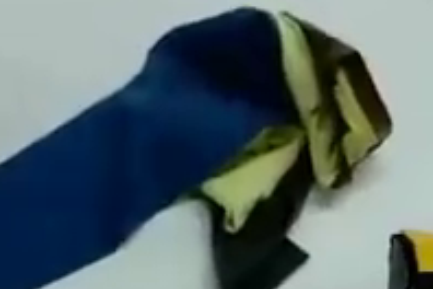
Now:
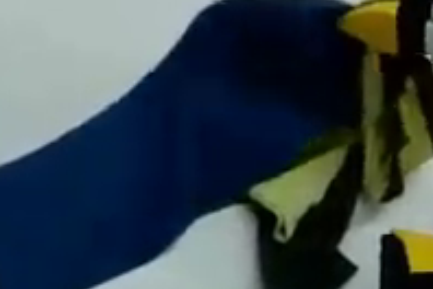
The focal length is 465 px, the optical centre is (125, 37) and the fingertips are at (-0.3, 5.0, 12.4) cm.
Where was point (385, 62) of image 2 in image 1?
[324, 59]
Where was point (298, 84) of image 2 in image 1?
[247, 86]
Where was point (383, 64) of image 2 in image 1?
[319, 61]
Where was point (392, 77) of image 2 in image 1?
[326, 72]
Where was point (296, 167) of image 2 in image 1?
[245, 163]
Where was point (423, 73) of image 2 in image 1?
[355, 66]
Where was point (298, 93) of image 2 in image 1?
[251, 96]
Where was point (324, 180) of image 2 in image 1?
[274, 174]
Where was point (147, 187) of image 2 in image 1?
[112, 187]
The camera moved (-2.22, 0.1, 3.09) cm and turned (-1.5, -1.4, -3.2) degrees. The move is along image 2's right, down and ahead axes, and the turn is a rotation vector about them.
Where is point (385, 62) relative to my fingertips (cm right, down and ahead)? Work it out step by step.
Same point in image 1: (324, 59)
Lens distortion: too large to triangulate
Estimated depth ≈ 27.7 cm
Right of the camera ≈ 17.5 cm
Down from the camera ≈ 1.7 cm
Offset = (right, down, depth) - fingertips = (17.5, 1.7, 27.7) - (-0.3, 5.0, 12.4) = (17.8, -3.3, 15.3) cm
Would the fingertips close on that exact spot? no
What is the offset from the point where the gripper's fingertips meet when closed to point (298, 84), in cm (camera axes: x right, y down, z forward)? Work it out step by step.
Same point in image 1: (247, 86)
Lens distortion: too large to triangulate
Estimated depth ≈ 31.0 cm
Right of the camera ≈ 12.1 cm
Down from the camera ≈ 3.3 cm
Offset = (right, down, depth) - fingertips = (12.1, 3.3, 31.0) - (-0.3, 5.0, 12.4) = (12.4, -1.7, 18.6) cm
Would the fingertips close on that exact spot? no
